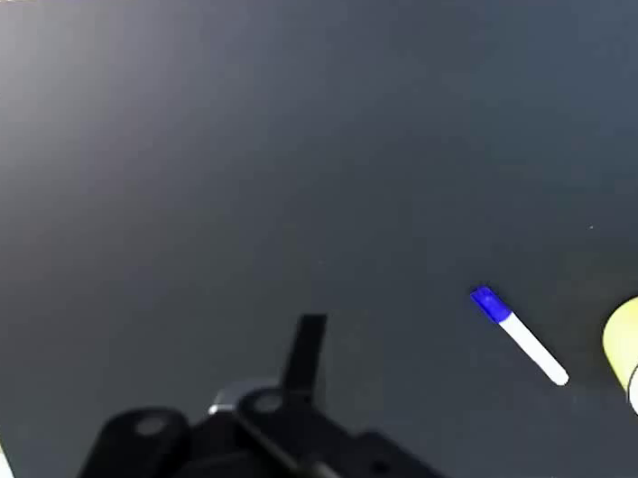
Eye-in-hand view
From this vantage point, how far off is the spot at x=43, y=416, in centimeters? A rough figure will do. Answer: 67 cm
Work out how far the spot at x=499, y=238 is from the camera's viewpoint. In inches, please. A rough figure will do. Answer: 22 in
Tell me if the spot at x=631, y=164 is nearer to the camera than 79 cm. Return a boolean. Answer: True
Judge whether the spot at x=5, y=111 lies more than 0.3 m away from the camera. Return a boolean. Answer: True
